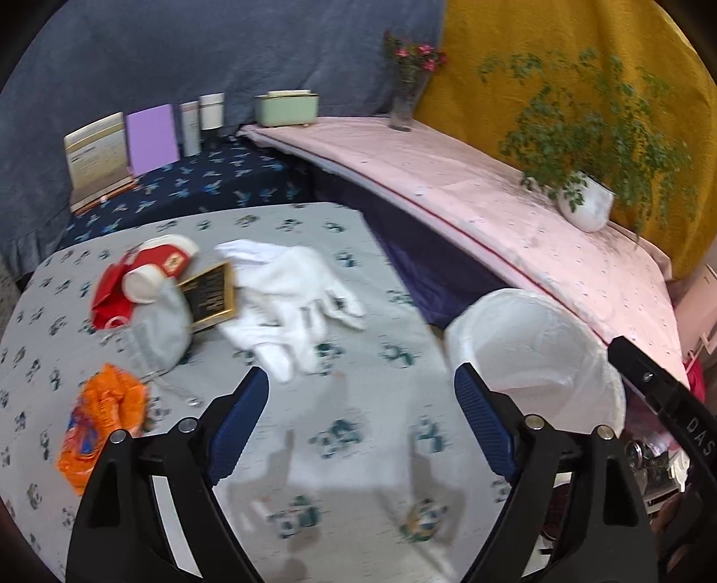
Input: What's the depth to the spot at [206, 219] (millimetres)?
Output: 376 mm from the camera.
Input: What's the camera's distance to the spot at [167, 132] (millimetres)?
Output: Around 604 mm.
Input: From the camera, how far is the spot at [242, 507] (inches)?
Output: It's roughly 5.3 in from the lens.
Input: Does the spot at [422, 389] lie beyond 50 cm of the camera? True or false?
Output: False.
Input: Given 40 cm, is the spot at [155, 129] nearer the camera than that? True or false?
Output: False.
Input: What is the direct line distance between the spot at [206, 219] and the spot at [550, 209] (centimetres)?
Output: I'd say 77.2 cm.
